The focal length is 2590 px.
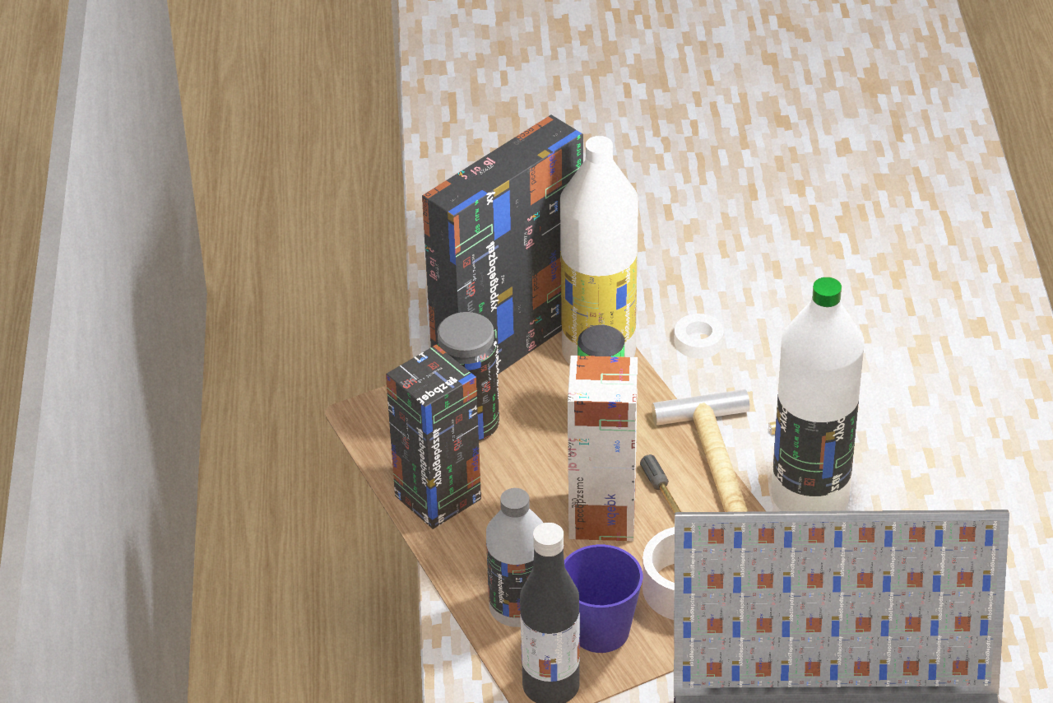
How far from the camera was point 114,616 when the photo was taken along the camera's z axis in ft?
9.265

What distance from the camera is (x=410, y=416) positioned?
2789mm

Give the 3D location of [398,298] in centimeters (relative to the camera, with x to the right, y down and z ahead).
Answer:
(-20.2, -8.4, 409.9)

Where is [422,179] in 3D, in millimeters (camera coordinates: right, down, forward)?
(-134, -221, 3330)

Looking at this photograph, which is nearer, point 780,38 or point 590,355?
point 590,355

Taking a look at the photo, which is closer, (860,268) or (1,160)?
(860,268)

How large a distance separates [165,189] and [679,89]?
28.48 inches

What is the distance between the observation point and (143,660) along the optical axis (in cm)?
305.6

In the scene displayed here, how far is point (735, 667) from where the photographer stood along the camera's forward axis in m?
2.676

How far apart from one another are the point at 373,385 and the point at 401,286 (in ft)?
0.748

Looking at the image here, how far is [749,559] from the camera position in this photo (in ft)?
8.633

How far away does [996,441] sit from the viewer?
296.8 cm

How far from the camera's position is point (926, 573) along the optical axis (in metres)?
2.635

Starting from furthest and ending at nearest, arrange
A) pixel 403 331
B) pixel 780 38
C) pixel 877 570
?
pixel 403 331, pixel 780 38, pixel 877 570

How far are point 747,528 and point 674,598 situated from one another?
0.361ft

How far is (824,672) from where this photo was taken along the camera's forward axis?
2.678 meters

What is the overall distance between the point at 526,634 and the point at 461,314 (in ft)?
1.435

